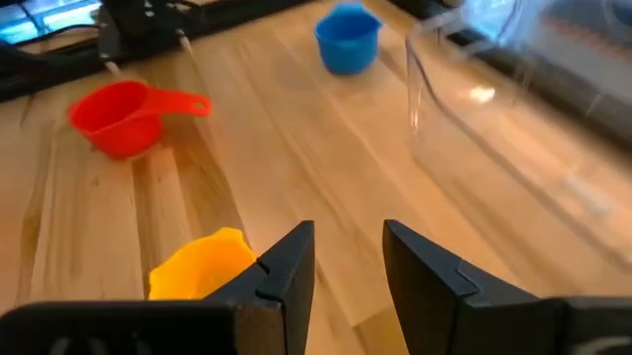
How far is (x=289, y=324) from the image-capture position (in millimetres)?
62

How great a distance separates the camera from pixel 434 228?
25.2 cm

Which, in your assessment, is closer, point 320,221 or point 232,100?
point 320,221

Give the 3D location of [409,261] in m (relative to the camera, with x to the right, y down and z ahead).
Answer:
(0.022, 0.021, 0.081)

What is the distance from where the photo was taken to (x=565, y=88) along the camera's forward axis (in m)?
0.323

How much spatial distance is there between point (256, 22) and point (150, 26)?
154mm

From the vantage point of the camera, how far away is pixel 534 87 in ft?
1.094

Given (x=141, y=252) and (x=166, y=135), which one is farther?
(x=166, y=135)

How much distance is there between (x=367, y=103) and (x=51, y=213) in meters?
0.338

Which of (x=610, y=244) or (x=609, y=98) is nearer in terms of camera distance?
(x=610, y=244)

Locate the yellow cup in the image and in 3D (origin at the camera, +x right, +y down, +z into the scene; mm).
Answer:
(197,265), at (-86, 60, 220)

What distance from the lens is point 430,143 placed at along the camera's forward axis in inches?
12.05

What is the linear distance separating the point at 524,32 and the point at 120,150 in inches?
18.82

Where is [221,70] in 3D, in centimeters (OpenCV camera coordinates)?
(-13.6, -14.6, 43.0)

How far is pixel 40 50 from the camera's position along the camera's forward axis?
0.537 m

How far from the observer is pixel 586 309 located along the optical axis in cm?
3.5

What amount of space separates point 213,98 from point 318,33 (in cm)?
14.9

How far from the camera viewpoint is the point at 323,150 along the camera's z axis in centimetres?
31.8
